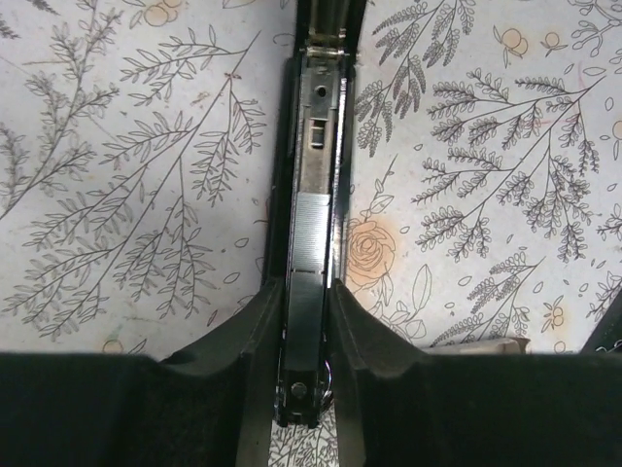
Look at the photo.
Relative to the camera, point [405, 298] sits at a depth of 169 mm.
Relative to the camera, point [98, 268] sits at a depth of 155 mm.
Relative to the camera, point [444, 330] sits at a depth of 171 mm.
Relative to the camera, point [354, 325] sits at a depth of 95 mm.
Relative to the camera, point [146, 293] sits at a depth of 157 mm.
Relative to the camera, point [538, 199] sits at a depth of 176 mm.
